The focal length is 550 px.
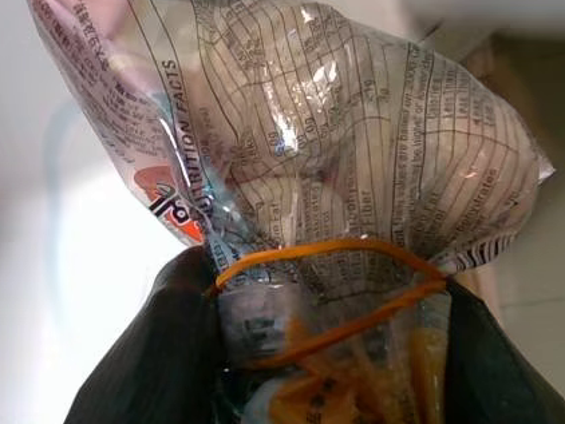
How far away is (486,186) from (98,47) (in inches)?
2.17

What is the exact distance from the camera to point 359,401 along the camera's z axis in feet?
0.210

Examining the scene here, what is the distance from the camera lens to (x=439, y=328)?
68 mm

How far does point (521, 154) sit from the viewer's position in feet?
0.252

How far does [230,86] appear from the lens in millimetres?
72

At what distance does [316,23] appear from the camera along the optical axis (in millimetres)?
74

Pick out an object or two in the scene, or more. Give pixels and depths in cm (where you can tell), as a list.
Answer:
- bag (319,126): 7.3 cm
- orange rubber band (327,248)

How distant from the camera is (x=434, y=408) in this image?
63 millimetres

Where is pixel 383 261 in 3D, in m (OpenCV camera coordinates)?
(0.013, 0.006, 0.071)

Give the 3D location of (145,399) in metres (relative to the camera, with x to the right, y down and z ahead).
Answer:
(-0.015, 0.021, 0.060)

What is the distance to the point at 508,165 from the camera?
0.248 ft

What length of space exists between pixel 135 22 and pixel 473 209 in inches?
2.04

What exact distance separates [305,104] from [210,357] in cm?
3.5

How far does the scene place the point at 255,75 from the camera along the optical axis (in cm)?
7.2
